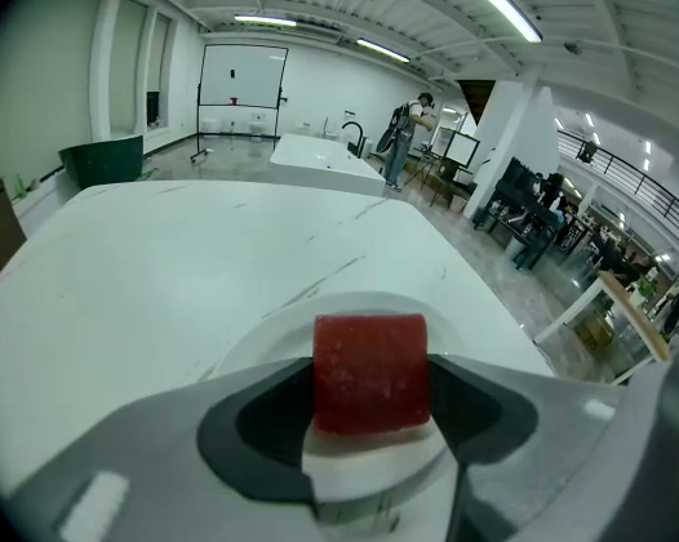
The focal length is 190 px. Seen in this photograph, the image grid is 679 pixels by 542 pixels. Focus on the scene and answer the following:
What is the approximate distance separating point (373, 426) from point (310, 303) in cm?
9.4

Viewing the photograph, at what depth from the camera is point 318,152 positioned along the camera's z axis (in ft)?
7.096

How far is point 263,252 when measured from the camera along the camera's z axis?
202 mm

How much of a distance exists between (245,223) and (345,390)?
0.713ft

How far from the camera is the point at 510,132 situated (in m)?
1.839

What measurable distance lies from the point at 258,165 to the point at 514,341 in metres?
3.507

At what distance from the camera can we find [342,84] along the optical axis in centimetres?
321.9

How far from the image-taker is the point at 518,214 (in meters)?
2.026

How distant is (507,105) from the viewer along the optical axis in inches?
74.39

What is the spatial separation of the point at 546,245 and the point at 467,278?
3002 mm

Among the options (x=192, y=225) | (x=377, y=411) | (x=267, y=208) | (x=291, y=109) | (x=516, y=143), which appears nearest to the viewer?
(x=377, y=411)

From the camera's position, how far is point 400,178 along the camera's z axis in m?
3.650

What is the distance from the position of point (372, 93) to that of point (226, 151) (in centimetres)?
339.0

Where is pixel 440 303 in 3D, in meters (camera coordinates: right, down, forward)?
(0.109, 0.037, 0.192)

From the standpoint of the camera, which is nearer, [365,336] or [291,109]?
[365,336]

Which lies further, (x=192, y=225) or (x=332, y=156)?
(x=332, y=156)

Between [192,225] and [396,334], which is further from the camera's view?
[192,225]

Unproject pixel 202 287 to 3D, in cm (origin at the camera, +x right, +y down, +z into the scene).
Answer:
(-11.9, 1.5, 15.4)

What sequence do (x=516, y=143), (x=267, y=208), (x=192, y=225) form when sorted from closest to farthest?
1. (x=192, y=225)
2. (x=267, y=208)
3. (x=516, y=143)

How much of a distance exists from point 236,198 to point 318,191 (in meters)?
0.142

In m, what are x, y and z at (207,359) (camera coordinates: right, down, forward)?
(-0.089, 0.059, 0.114)

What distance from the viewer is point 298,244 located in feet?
0.729

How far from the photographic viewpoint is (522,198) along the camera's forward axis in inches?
68.36
